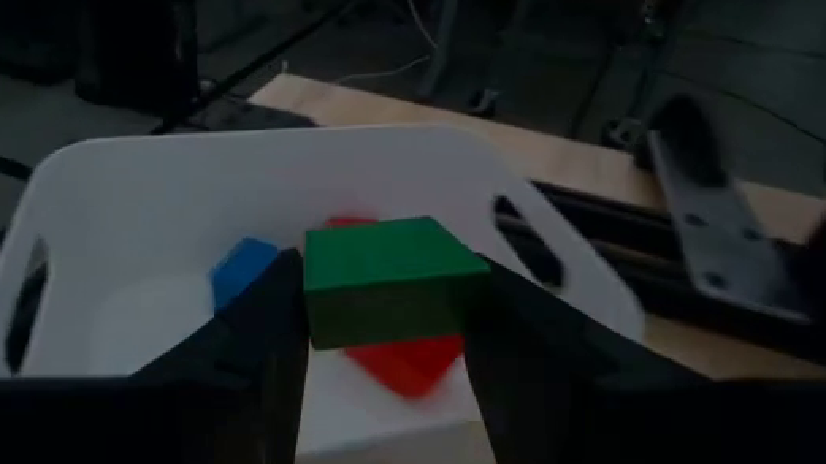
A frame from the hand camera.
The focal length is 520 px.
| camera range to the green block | 89mm. |
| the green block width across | 33mm. |
